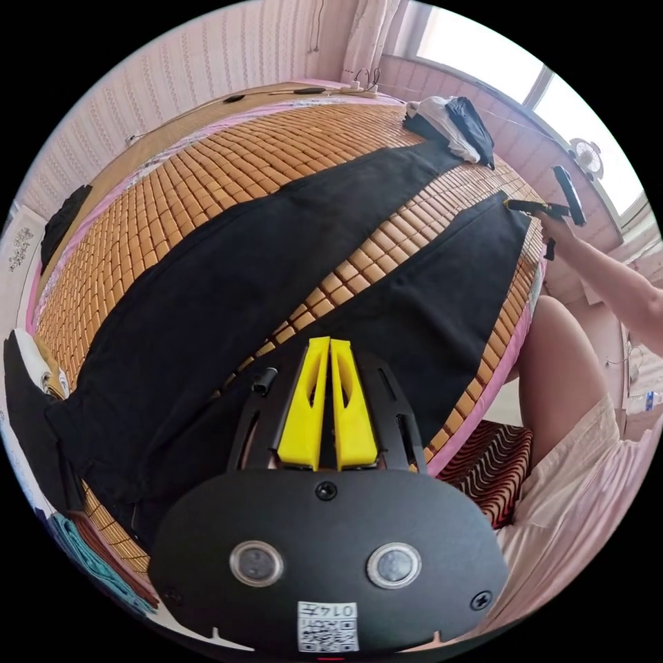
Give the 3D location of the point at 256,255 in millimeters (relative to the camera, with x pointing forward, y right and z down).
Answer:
(202, -88, -96)

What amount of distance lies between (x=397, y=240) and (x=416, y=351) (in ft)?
0.516

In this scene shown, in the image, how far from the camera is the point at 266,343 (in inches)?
7.46

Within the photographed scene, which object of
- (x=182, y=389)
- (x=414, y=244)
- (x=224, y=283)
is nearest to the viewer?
(x=182, y=389)

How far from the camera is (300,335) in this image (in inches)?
7.46

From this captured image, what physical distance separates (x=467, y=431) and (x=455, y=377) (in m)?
0.093

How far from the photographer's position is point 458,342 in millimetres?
202

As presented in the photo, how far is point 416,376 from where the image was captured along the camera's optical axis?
189mm

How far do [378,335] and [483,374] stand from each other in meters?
0.156

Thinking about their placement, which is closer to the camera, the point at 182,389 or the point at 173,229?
the point at 182,389

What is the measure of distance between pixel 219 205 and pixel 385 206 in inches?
10.40

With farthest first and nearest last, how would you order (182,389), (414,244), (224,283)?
1. (414,244)
2. (224,283)
3. (182,389)

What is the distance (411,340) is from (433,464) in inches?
5.86

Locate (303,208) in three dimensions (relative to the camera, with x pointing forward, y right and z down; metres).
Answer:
(0.233, -0.041, -0.180)

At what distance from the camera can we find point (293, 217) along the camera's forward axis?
226mm

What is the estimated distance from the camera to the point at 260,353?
185 mm

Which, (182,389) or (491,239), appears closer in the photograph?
(182,389)

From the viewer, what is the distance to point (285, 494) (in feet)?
0.144

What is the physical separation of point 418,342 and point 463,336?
67 millimetres

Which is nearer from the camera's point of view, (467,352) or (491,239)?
(467,352)

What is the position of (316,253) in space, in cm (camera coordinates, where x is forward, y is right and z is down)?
(20.9, -1.9, -9.7)

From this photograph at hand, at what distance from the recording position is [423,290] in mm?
213

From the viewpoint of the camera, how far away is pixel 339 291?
0.213 meters
